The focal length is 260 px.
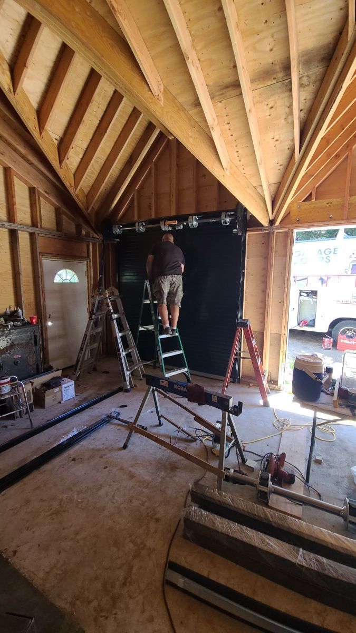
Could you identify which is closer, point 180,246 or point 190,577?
point 190,577

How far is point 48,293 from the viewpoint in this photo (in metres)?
4.43

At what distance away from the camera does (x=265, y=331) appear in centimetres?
408

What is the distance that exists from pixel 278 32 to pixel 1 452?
13.0ft

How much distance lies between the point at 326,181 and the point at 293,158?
138 centimetres

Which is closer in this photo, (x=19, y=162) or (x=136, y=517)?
(x=136, y=517)

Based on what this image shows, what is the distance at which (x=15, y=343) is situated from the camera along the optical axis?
11.3 ft

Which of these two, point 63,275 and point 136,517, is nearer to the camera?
point 136,517

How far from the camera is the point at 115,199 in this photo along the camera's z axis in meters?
4.64

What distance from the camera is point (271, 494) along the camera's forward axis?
2.08 meters

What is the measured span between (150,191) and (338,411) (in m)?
4.38

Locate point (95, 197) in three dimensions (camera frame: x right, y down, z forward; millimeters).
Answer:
(-1412, -2028, 4434)

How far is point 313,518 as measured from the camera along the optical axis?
1952mm

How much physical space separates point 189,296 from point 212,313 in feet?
1.71

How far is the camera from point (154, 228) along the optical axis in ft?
15.8

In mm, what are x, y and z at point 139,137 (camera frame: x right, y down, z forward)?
(-615, -2850, 4152)

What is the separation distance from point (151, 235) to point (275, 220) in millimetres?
2210

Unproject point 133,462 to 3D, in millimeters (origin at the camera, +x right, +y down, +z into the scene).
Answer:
(-421, 1392, 2473)

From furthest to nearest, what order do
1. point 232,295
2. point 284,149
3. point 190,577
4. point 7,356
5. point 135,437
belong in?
point 232,295, point 7,356, point 135,437, point 284,149, point 190,577

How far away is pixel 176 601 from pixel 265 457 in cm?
119

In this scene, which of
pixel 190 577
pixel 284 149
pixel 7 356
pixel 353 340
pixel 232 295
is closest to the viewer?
pixel 190 577

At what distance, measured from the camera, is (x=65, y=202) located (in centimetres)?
450

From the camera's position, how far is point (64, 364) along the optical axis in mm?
4816
